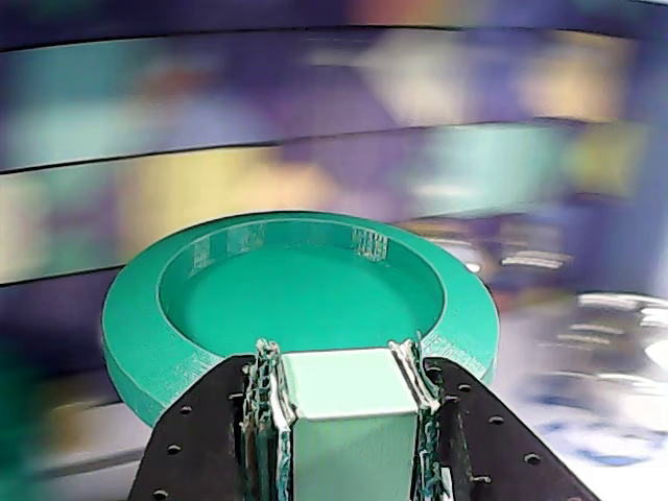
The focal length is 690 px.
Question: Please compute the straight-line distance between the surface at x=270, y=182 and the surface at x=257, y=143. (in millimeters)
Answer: about 23 mm

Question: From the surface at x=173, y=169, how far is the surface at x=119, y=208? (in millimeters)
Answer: about 32 mm

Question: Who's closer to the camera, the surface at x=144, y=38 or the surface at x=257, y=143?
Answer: the surface at x=144, y=38

